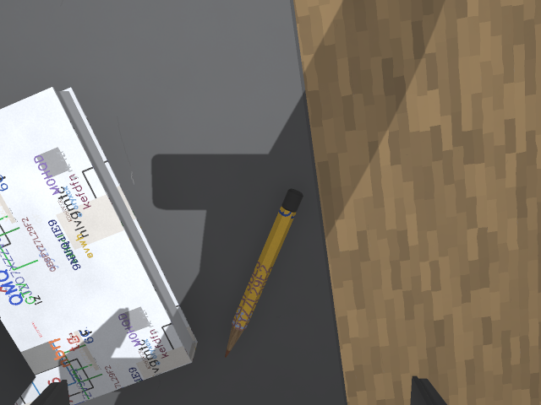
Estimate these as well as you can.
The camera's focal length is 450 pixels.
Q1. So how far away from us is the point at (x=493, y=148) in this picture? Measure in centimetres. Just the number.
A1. 108.3

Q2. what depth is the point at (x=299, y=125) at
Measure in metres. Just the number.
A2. 0.249

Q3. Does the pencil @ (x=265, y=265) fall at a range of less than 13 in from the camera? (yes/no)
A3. Yes

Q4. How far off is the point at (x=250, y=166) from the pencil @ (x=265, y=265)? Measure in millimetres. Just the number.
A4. 58

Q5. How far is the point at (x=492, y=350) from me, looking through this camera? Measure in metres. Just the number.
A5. 1.219

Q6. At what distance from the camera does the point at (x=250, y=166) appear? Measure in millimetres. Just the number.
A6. 254

